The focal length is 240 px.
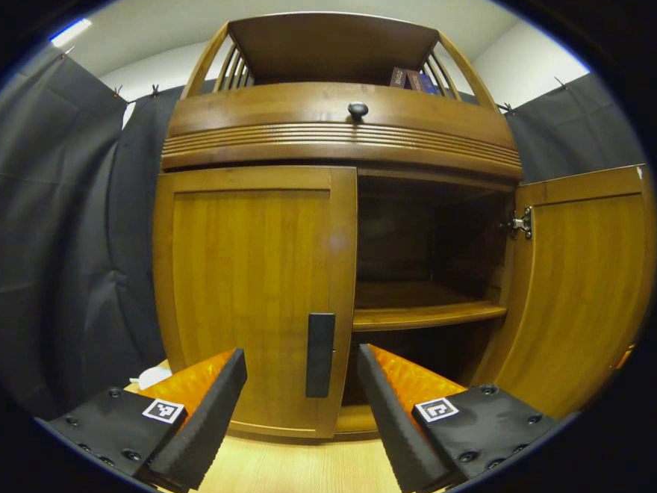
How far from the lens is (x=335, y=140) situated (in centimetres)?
27.4

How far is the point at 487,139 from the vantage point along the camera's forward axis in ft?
0.902

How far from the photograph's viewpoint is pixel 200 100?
10.43 inches

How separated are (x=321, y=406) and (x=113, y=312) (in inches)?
37.46

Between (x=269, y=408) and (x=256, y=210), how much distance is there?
0.345 meters

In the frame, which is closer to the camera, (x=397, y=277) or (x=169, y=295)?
(x=169, y=295)

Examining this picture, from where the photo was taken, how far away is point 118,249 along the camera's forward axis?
2.346 feet

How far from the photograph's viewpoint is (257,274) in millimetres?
276

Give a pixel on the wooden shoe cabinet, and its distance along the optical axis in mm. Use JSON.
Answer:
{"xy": [340, 131], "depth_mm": 274}

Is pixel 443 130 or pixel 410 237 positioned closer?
pixel 443 130

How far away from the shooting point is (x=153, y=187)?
30.78 inches

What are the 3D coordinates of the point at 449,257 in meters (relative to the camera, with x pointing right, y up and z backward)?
(0.309, -0.032, -0.552)

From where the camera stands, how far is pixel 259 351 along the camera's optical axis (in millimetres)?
281

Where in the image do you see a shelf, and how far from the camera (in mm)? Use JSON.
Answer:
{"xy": [422, 314], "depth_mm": 320}

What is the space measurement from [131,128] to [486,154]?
4.440 feet

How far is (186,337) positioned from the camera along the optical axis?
275mm

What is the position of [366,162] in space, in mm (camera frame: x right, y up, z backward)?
(51, 120, -284)

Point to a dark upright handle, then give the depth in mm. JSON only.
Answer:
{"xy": [321, 355], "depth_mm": 252}

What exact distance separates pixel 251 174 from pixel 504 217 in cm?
41.3
